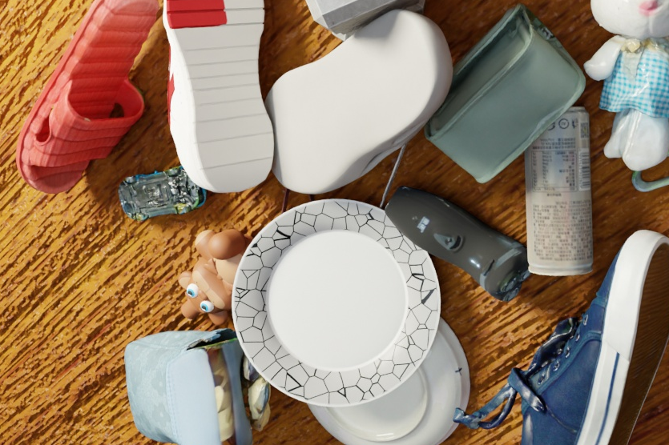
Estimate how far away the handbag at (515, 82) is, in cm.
59.3
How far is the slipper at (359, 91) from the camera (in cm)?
61.4
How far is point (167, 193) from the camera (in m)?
0.737
